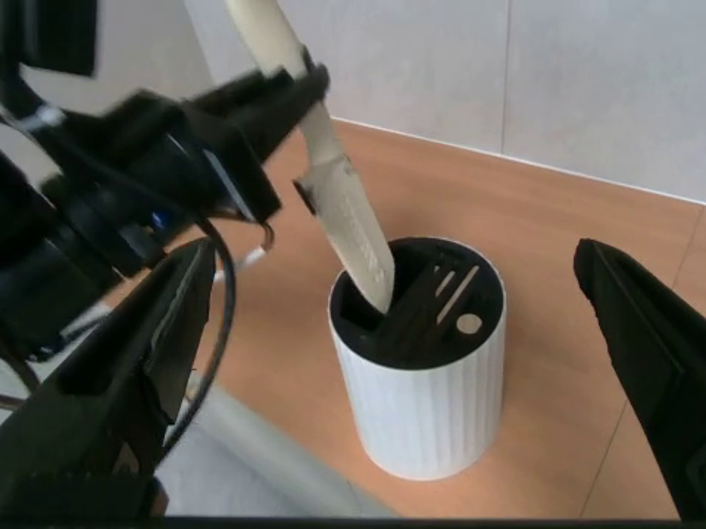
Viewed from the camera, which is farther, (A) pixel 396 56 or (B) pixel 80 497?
(A) pixel 396 56

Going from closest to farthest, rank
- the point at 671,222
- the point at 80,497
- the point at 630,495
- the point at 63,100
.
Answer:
the point at 80,497 → the point at 630,495 → the point at 671,222 → the point at 63,100

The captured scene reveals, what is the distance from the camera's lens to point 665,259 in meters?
0.643

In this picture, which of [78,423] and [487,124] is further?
[487,124]

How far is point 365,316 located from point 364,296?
0.032 meters

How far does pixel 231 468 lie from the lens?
4.723ft

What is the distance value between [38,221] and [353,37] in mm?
771

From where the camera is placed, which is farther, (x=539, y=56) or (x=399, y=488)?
(x=539, y=56)

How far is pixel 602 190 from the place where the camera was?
763 mm

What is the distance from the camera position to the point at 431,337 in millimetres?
402

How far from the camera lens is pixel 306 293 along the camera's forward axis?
71.7cm

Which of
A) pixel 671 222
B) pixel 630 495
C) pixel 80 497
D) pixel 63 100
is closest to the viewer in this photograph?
pixel 80 497

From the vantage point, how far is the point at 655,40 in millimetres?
594

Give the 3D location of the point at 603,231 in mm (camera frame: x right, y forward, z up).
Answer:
(369, 692, 49)

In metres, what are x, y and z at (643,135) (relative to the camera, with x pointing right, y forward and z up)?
(0.423, 0.680, 0.188)

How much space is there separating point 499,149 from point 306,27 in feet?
1.467

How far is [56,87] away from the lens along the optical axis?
3.098 feet

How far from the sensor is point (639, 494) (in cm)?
44.5

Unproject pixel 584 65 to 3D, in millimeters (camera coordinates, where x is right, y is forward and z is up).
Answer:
(330, 667, 285)

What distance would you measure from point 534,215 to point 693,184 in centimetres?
22.4

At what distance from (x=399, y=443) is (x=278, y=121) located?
310mm

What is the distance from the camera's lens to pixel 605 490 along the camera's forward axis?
453 mm

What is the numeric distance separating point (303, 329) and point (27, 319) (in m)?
0.434
